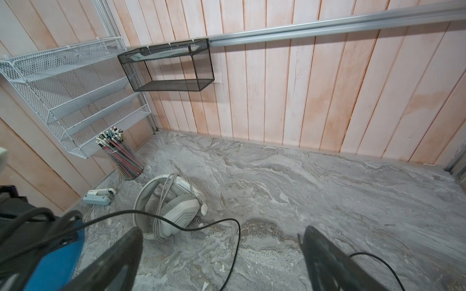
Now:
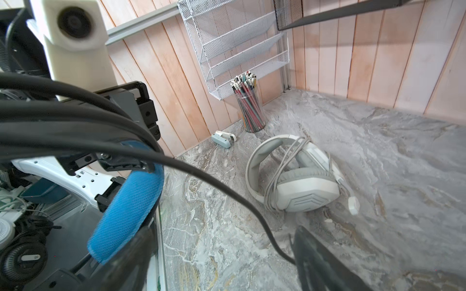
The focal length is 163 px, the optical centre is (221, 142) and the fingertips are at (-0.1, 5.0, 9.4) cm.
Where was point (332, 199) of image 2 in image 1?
[197, 210]
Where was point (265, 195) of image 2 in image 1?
[154, 232]
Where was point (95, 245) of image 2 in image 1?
out of view
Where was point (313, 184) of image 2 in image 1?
[182, 206]
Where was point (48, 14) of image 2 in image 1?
out of view
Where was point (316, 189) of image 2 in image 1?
[185, 209]
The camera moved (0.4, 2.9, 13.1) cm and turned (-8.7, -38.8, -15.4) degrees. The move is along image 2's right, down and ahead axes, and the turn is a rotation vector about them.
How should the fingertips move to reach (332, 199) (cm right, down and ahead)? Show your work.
Match in image 1: (197, 210)
Lens distortion: small
With the camera's turn undone = (197, 210) rotated by (8.7, 38.8, 15.4) degrees = (297, 194)
Disparity in x = 297 − 332 = -35 px
Pixels from centre = 297 − 221 = 76 px
Depth = (focal length × move right − pixels from centre × move ahead) / disparity = (163 × 0.4 − 76 × 13.1) / (-35) = (65.2 − 995.6) / (-35) = -930.4 / (-35) = 26.6 cm
Right of the camera ≈ 18.2 cm
Down from the camera ≈ 8.8 cm
Offset = (right, down, depth) − fingertips = (18.2, 8.8, 26.6) − (-0.1, 5.0, 9.4) = (18.3, 3.8, 17.2) cm
Would closing now pinch that exact spot? no
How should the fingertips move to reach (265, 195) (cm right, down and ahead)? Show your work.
Match in image 1: (154, 232)
Lens distortion: small, but non-square pixels can throw off triangulation
Estimated depth ≈ 33.1 cm
Right of the camera ≈ 8.9 cm
Down from the camera ≈ 10.2 cm
Offset = (right, down, depth) − fingertips = (8.9, 10.2, 33.1) − (-0.1, 5.0, 9.4) = (9.0, 5.2, 23.7) cm
Would closing now pinch that exact spot? no
